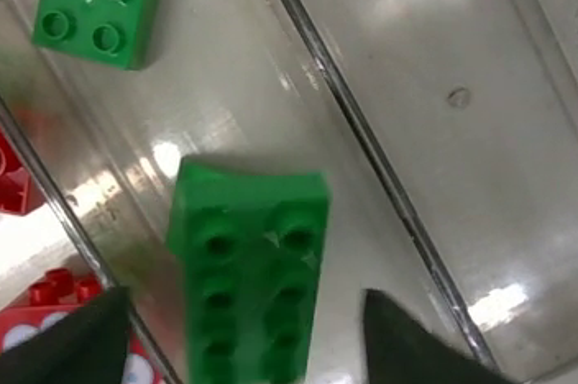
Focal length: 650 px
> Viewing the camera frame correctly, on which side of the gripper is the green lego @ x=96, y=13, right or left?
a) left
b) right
a) left
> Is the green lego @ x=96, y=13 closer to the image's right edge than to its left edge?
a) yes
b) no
b) no
